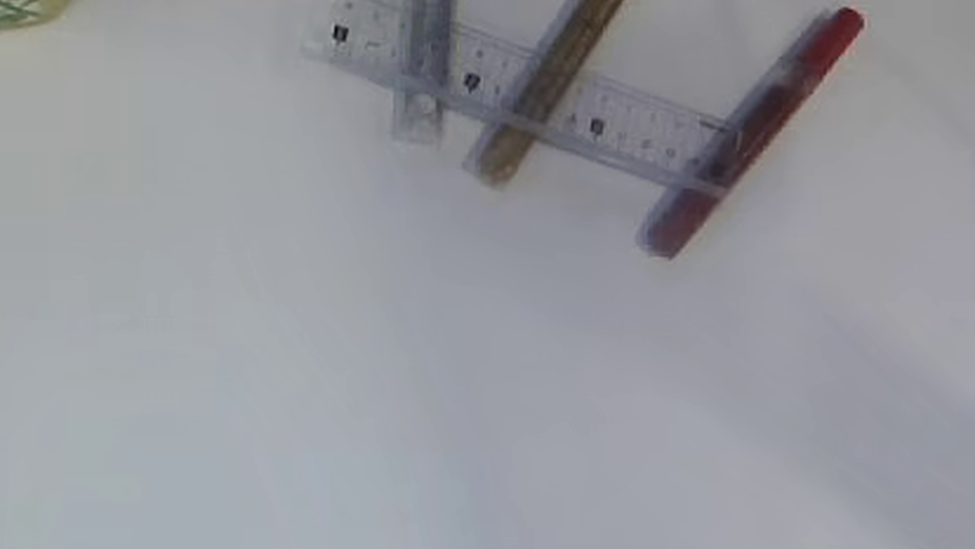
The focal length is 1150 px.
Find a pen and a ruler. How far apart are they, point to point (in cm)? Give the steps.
Pen: at (816, 55), depth ≈ 45.4 cm
Ruler: at (606, 121), depth ≈ 43.7 cm
Gap across the image ≈ 8.9 cm
Depth gap = 45.4 − 43.7 = 1.7 cm
Total distance = √(gap across the image² + depth gap²) = √(8.9² + 1.7²) = 9.1 cm
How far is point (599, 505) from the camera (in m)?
0.43
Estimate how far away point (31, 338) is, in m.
0.39
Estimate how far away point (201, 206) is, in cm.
40.5
